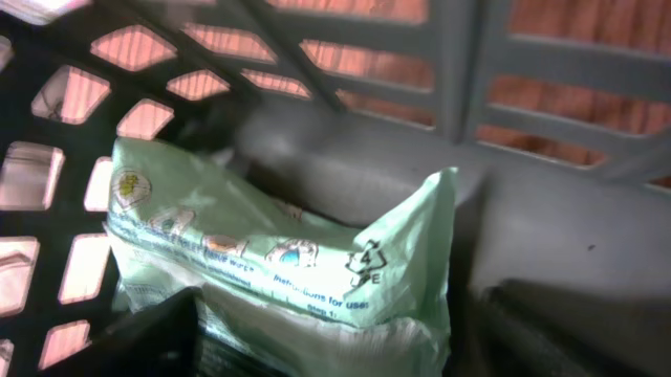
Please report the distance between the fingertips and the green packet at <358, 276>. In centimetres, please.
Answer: ~3.1 cm
